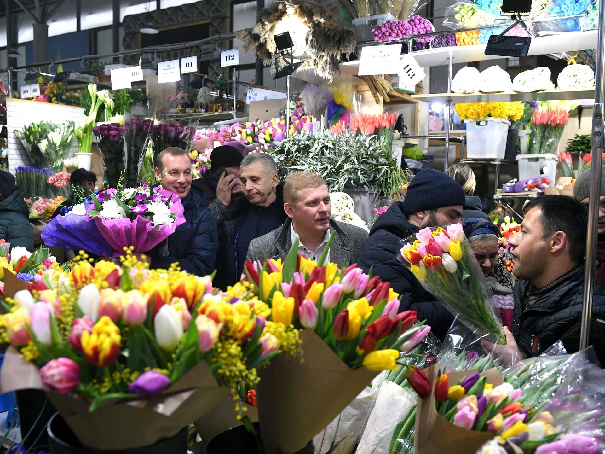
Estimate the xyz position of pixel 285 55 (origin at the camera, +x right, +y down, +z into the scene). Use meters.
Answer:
(-0.13, -1.24, 4.02)

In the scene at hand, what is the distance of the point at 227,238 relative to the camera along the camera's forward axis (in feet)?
10.8

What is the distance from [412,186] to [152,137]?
1.89 meters

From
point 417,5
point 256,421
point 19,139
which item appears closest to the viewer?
point 256,421

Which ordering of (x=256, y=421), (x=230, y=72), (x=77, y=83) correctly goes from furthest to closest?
(x=230, y=72) > (x=77, y=83) > (x=256, y=421)

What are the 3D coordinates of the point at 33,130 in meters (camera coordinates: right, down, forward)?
(-2.87, -1.03, 5.91)

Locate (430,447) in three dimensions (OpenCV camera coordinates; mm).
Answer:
(233, 402, 1010)

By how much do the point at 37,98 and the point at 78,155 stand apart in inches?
79.3

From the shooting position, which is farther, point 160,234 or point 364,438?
point 160,234

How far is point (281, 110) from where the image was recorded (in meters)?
4.81

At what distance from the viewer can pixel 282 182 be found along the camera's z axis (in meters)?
3.35

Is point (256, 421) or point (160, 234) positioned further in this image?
point (160, 234)

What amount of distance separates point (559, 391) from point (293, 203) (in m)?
1.81

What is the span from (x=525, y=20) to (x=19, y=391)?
11.4ft

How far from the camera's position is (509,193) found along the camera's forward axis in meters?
4.55

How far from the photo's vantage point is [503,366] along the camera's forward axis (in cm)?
150

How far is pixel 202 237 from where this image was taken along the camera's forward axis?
2.93 m

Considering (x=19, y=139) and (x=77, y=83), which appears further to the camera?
(x=77, y=83)

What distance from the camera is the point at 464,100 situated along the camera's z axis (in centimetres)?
436

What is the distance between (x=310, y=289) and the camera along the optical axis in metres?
0.98

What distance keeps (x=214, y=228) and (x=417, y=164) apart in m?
2.06

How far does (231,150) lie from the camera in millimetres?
3623

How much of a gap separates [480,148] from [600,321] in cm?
320
